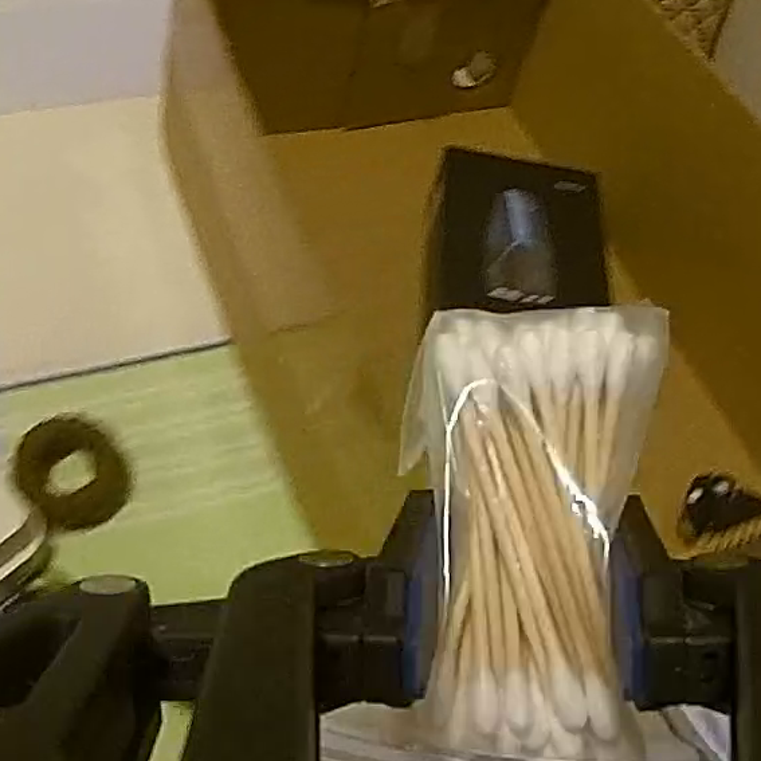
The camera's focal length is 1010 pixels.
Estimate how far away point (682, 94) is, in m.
0.46
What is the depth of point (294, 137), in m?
0.52
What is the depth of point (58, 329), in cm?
39.9
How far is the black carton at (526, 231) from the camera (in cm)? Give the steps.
Real size ~ 8.4 cm
Opposite edges: (429, 229), (604, 233)
Size in the image = sqrt((604 - 429)**2 + (233 - 229)**2) = 175 px
Depth = focal length * real size / size in the image = 1010 * 8.4 / 175 = 48.5 cm
